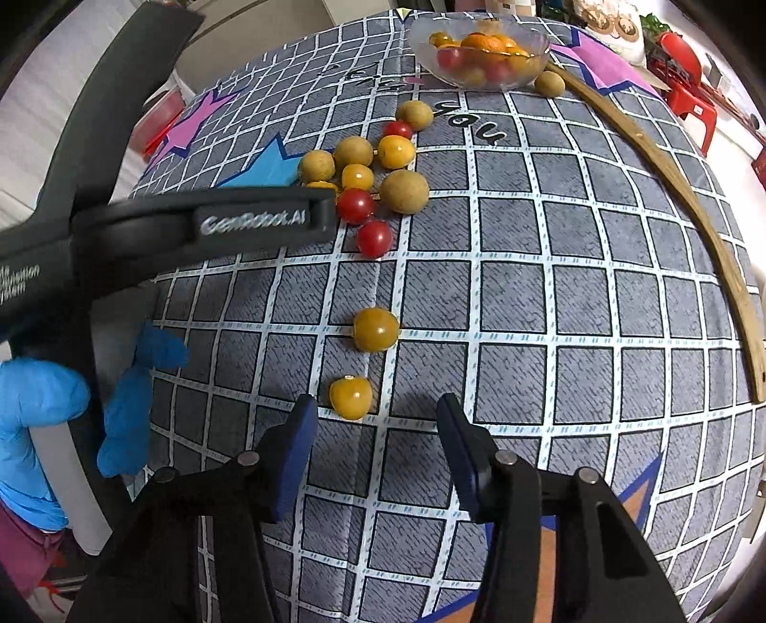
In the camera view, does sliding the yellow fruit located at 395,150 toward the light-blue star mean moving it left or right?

Left.

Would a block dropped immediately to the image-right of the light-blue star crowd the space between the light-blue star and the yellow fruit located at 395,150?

Yes.

